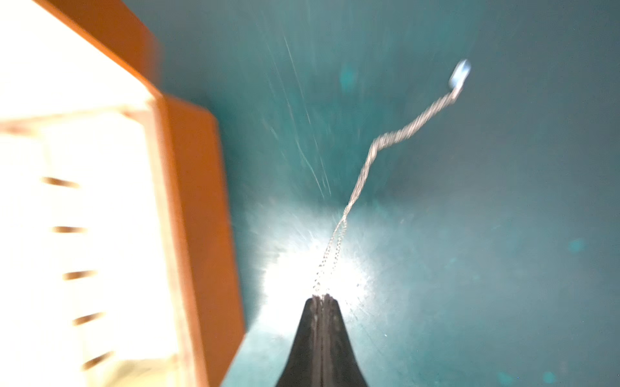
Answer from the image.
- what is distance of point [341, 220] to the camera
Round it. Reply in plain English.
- 17 cm, roughly.
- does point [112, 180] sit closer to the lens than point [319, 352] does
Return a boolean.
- false
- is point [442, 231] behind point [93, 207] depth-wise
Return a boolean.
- true
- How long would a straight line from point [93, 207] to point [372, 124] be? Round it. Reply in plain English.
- It comes to 19 cm.
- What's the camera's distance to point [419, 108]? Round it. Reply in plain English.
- Close to 17 cm.
